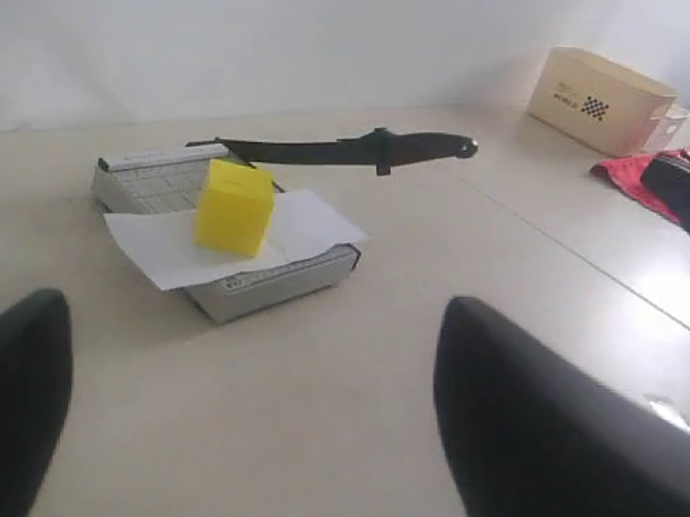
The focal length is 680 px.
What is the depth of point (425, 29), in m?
1.16
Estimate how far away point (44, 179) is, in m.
0.72
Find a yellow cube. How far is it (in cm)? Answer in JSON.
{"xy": [237, 192], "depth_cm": 61.0}
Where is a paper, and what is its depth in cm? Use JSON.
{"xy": [307, 227], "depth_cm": 71.1}
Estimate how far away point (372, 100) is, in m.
1.19
